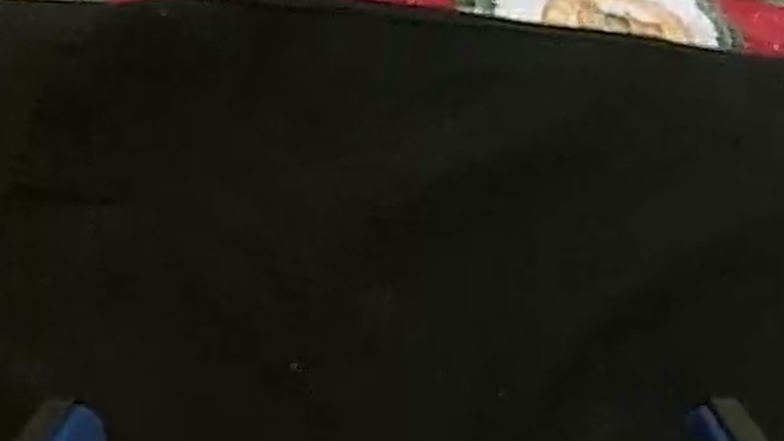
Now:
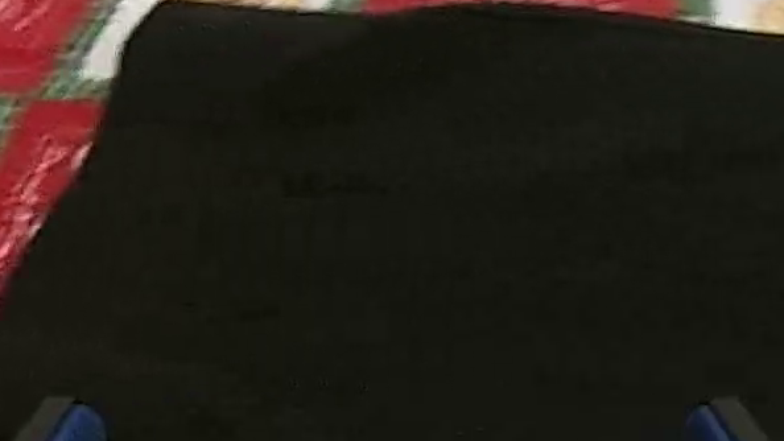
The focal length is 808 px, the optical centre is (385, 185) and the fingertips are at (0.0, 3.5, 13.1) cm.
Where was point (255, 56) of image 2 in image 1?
out of view
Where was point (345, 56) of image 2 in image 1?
[73, 48]
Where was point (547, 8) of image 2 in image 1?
out of view
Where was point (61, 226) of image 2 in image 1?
out of view
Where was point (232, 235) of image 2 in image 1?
out of view
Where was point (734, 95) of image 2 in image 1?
[537, 92]
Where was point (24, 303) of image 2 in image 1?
out of view
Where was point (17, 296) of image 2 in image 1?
out of view
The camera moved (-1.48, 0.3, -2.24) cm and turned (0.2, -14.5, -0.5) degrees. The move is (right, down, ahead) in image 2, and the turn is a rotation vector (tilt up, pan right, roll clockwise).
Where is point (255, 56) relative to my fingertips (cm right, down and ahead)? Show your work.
In image 1: out of view, so can't triangulate
Depth ~ 19.0 cm
Right of the camera = (x - centre x) * depth / focal length = (255 - 385) * 19.0 / 808 = -3.1 cm
Down from the camera = (y - centre y) * depth / focal length = (56 - 185) * 19.0 / 808 = -3.0 cm
From the fingertips = (right, down, depth) - fingertips = (-3.1, -3.0, 19.0) - (0.0, 3.5, 13.1) = (-3.1, -6.5, 5.9) cm
Is that point where the fingertips would close? no
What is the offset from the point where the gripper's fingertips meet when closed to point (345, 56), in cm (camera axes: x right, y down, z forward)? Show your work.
In image 1: (73, 48)
Lens distortion: too large to triangulate
Depth ~ 18.9 cm
Right of the camera = (x - centre x) * depth / focal length = (345 - 385) * 18.9 / 808 = -0.9 cm
Down from the camera = (y - centre y) * depth / focal length = (56 - 185) * 18.9 / 808 = -3.0 cm
From the fingertips = (right, down, depth) - fingertips = (-0.9, -3.0, 18.9) - (0.0, 3.5, 13.1) = (-0.9, -6.5, 5.8) cm
Is that point where the fingertips would close? no
